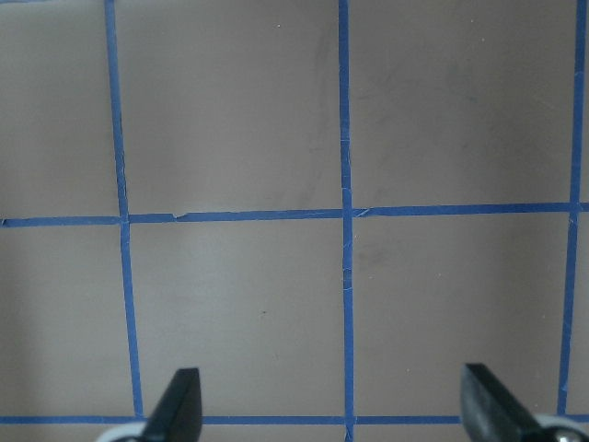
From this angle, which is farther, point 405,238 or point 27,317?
point 27,317

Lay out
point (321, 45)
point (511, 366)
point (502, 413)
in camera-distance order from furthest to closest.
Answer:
point (511, 366), point (321, 45), point (502, 413)

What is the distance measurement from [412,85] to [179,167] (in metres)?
0.264

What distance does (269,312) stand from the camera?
48.1 centimetres

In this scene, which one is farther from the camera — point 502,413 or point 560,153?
point 560,153

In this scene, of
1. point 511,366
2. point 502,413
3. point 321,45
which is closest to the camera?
point 502,413

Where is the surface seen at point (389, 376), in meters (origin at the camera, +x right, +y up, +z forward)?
(0.102, -0.180, 0.483)

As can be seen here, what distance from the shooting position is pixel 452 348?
476mm

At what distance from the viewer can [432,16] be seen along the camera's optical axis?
0.434 m

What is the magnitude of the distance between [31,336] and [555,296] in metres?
0.598

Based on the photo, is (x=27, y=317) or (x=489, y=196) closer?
(x=489, y=196)

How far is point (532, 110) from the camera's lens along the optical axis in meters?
0.441

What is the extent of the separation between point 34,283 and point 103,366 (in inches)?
4.92

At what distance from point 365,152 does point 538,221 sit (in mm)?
199

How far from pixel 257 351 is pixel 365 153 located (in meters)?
0.254

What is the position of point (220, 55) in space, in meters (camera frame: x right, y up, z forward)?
(-0.084, 0.172, 0.449)

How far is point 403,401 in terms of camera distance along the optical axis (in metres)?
0.487

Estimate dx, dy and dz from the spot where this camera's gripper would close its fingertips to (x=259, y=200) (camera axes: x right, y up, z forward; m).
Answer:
(-0.056, 0.080, 0.306)

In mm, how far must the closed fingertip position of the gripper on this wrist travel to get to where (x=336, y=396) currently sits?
362

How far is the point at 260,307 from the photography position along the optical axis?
0.481 metres

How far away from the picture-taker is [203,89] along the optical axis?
0.454 metres

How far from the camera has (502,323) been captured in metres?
0.470

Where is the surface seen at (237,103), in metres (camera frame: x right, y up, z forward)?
(-0.066, 0.122, 0.454)

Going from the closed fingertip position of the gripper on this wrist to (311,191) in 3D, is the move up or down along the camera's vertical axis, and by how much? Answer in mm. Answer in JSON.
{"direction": "up", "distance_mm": 88}

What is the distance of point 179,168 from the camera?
1.528 ft

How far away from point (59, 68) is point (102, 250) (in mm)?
203

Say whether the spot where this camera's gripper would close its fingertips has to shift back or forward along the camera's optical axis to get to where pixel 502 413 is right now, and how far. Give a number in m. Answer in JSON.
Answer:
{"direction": "back", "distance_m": 0.044}
